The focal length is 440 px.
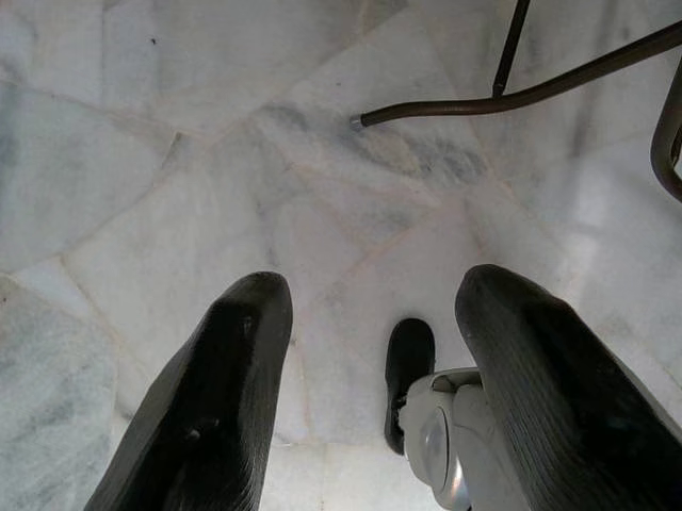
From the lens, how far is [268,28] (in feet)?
2.503

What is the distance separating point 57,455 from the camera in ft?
2.126

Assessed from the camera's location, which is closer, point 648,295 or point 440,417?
point 440,417

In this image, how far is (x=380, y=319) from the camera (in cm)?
66.8

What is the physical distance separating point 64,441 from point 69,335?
0.514ft

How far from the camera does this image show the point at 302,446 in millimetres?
641

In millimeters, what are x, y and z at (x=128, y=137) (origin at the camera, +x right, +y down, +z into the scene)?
(-362, -196, 724)

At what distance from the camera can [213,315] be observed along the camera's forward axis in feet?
0.239

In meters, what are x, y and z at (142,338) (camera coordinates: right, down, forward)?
(-0.314, 0.130, 0.673)

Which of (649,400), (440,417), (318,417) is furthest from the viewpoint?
(318,417)

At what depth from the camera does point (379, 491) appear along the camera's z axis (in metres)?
0.631

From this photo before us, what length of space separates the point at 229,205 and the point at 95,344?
29.9 centimetres

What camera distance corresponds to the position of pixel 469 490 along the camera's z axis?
273 mm

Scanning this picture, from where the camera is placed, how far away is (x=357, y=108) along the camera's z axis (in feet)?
2.381

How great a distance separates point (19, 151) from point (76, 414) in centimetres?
44.4

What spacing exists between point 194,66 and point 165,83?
0.188 feet

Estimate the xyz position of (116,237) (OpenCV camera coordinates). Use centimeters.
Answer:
(-36.7, -2.7, 69.7)

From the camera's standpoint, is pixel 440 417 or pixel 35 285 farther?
pixel 35 285

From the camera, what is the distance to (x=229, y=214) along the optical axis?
27.49 inches

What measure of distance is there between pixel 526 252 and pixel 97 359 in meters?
0.691

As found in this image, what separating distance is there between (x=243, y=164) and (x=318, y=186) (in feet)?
0.423

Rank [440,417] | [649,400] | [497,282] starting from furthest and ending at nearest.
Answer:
1. [440,417]
2. [497,282]
3. [649,400]
